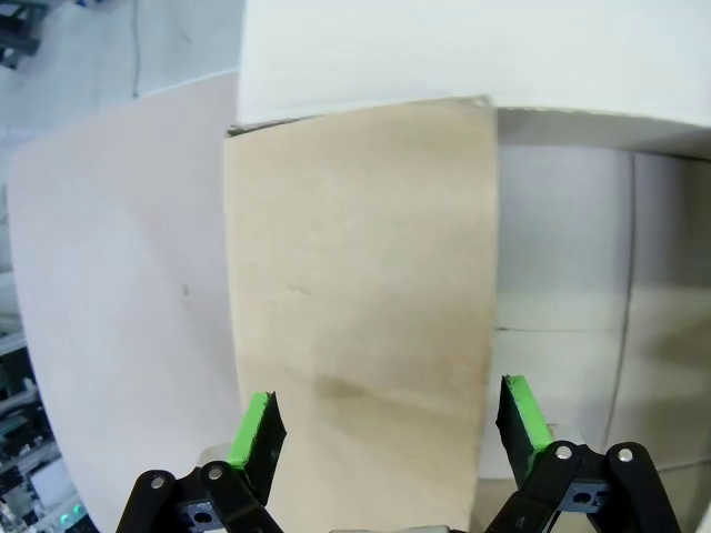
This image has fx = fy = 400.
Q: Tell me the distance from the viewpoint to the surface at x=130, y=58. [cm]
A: 122cm
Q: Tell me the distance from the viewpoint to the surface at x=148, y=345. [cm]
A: 34cm
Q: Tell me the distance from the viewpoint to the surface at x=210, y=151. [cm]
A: 29cm
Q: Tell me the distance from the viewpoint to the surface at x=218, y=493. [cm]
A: 8cm
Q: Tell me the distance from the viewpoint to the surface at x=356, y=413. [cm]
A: 16cm
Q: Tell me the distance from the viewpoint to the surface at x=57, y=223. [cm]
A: 35cm
